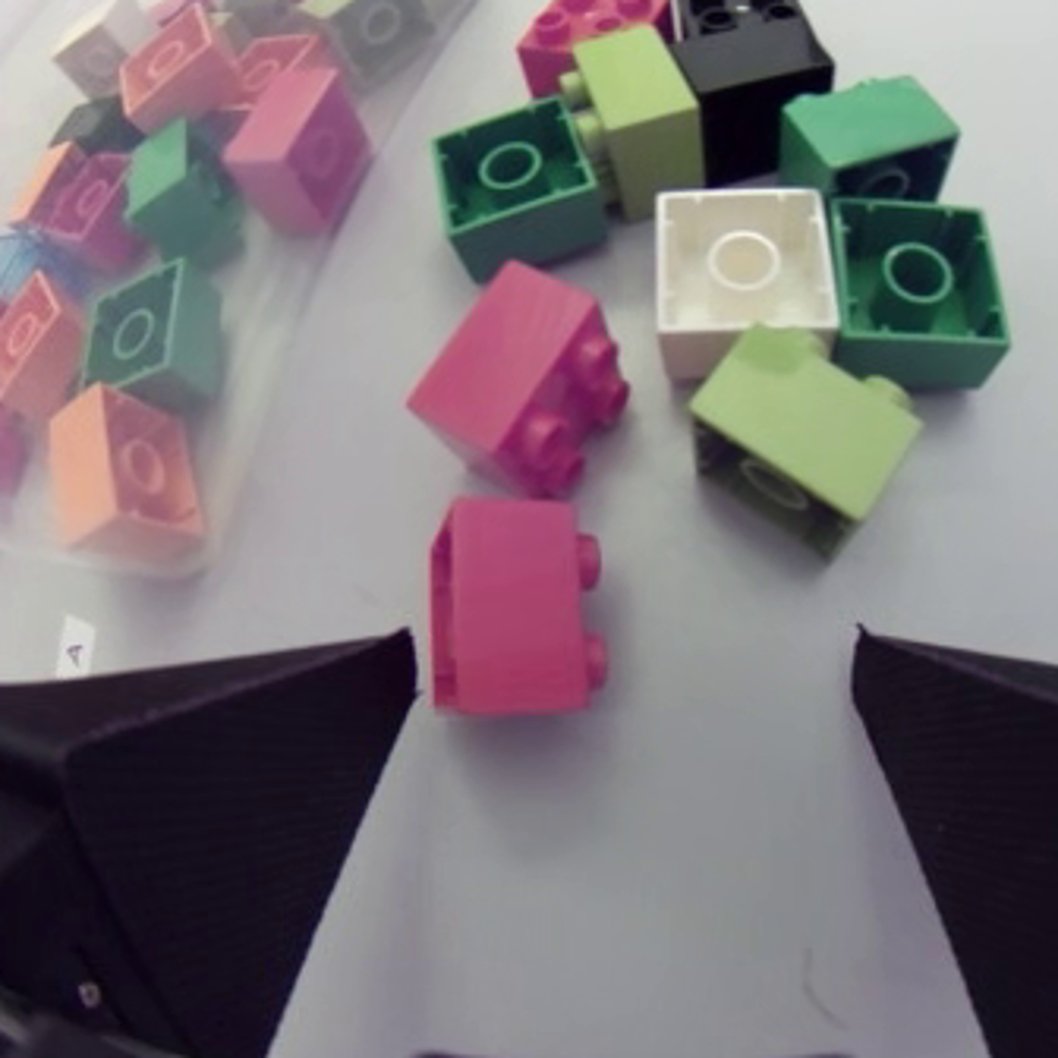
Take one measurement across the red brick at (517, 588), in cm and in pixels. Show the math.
Real size ≈ 3.0 cm
Opposite edges: (517, 499), (517, 713)
Size in pixels = 713 − 499 = 214 px
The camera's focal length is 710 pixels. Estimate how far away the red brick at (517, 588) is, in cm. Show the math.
Distance = focal length × real size / size in pixels = 710 × 3.0 / 214 = 10.0 cm
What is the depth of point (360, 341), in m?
0.157
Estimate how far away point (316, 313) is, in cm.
16.2
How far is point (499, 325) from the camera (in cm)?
11.6
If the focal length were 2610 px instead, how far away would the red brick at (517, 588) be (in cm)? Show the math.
Distance = focal length × real size / size in pixels = 2610 × 3.0 / 214 = 36.6 cm
